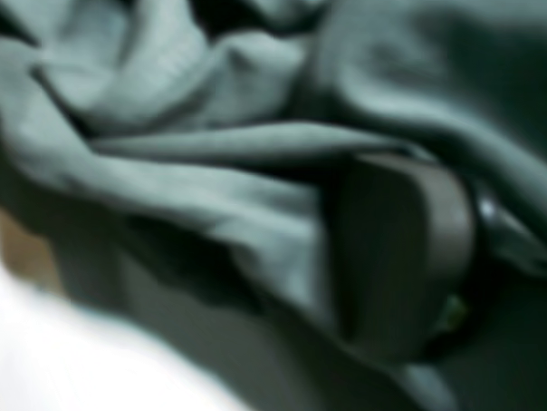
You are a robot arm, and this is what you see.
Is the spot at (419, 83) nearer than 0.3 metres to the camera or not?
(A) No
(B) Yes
B
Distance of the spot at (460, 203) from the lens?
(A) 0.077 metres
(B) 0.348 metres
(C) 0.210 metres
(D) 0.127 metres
A
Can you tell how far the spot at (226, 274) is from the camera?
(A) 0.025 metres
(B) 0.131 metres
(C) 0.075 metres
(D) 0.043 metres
B
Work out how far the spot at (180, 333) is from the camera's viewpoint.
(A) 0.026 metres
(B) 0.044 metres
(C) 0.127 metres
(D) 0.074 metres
C
